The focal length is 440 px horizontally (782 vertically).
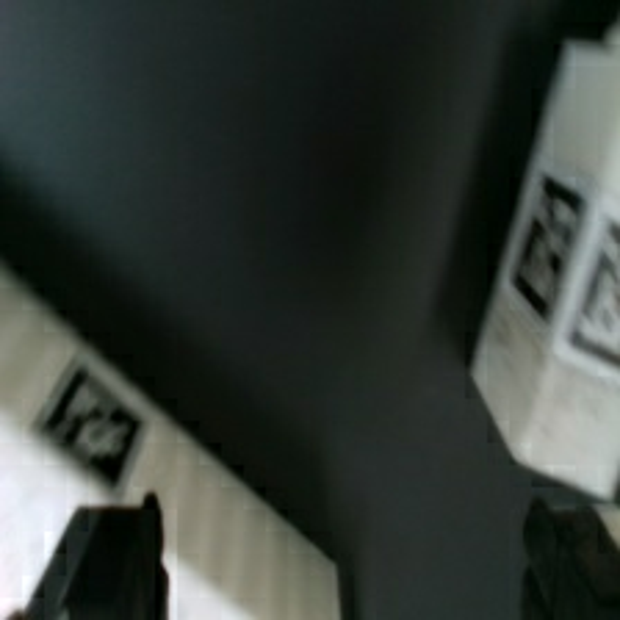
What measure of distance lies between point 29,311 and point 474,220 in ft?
0.439

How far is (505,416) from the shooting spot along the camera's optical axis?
0.129 metres

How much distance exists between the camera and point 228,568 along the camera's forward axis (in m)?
0.128

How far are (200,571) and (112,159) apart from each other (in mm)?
70

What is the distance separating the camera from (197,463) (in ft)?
0.458

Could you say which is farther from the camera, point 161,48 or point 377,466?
point 377,466

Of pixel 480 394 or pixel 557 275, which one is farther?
pixel 480 394

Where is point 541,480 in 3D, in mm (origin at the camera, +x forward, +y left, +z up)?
(157, -81, -35)

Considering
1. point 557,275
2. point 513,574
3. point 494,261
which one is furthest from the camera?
point 513,574

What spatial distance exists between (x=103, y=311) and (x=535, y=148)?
13.4 centimetres

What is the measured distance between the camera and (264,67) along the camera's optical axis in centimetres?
12.3

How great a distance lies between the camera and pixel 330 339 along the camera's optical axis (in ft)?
0.459

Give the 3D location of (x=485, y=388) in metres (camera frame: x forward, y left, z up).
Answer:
(0.139, -0.054, -0.015)

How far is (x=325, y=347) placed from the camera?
0.461 feet

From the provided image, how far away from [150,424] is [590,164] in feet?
0.430

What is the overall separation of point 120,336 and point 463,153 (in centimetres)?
10.9

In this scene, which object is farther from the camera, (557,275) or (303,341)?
(303,341)

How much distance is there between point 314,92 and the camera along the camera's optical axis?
12.5 cm

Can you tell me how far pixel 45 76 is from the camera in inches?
4.68

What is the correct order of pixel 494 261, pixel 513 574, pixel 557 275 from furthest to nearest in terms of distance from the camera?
pixel 513 574 > pixel 494 261 > pixel 557 275

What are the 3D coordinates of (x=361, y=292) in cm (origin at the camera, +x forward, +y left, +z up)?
(13.8, -1.5, 0.2)

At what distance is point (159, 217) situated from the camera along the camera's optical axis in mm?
129
